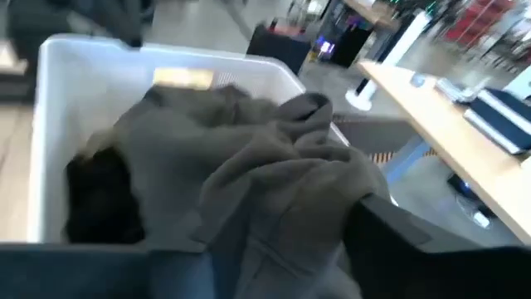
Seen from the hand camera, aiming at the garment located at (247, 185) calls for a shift up.
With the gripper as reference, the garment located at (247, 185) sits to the left.
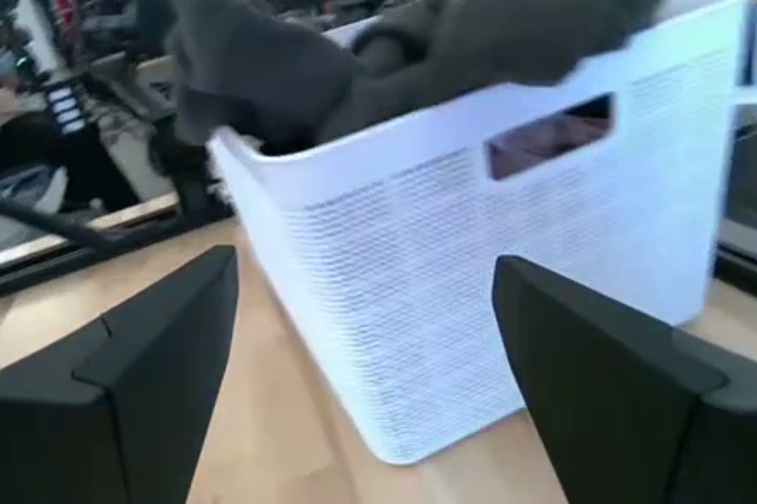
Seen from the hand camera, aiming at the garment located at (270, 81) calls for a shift up.
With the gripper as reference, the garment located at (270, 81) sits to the left.
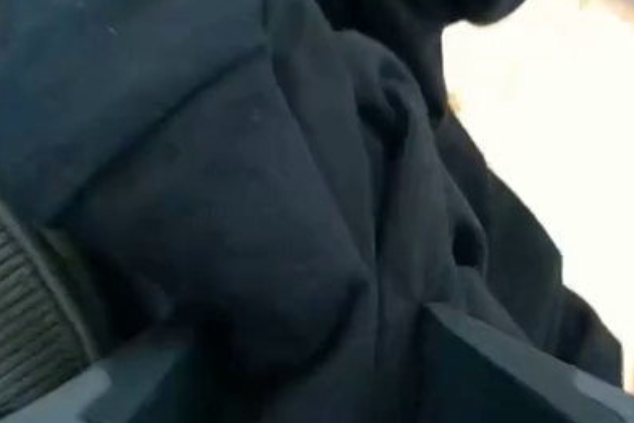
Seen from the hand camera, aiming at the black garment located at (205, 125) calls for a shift up.
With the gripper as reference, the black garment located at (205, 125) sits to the left.
